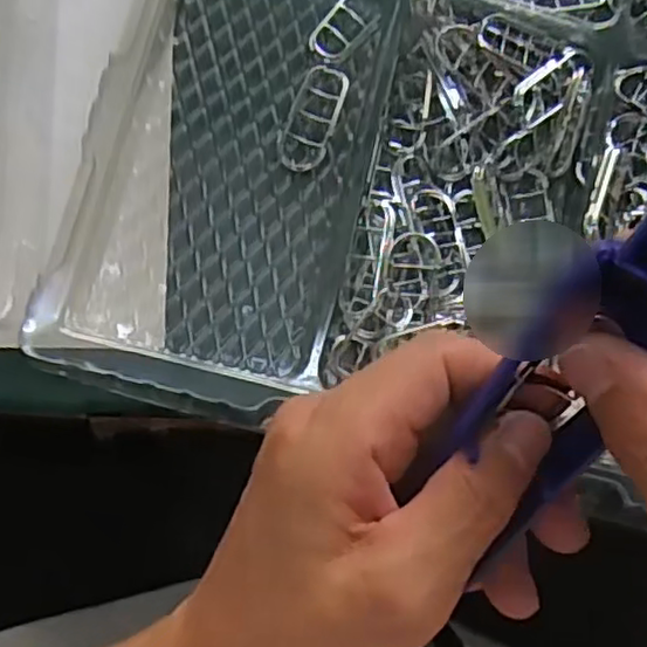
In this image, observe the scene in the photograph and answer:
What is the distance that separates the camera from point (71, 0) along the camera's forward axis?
1.189ft

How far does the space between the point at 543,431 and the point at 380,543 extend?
5.7 cm

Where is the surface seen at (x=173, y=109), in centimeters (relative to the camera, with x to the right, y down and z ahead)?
(-6.9, -9.9, 34.8)

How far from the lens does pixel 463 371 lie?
0.700 ft

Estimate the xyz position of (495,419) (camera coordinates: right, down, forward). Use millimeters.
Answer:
(49, 27, 213)

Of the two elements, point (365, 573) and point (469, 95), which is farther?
point (469, 95)

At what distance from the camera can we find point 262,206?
34.7 cm

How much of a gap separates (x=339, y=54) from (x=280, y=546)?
0.245m

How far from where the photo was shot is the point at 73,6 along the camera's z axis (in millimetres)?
362

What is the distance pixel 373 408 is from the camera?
206 millimetres

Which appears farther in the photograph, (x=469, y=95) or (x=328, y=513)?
(x=469, y=95)

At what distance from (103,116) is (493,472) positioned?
223 millimetres

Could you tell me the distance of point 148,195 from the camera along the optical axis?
1.115 feet

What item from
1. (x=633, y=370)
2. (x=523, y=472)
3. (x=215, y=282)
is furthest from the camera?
(x=215, y=282)

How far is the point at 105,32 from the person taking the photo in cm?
37.8

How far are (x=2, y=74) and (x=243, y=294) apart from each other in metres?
0.148

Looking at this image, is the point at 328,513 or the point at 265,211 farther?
the point at 265,211

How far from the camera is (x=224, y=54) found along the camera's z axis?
354 mm

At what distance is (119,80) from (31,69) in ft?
0.159

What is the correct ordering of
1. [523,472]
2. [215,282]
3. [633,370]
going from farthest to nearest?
[215,282] → [523,472] → [633,370]

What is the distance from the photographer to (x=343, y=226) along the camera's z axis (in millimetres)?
346

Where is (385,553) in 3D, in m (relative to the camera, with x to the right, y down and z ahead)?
(0.016, 0.060, 0.197)

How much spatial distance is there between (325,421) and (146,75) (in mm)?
214
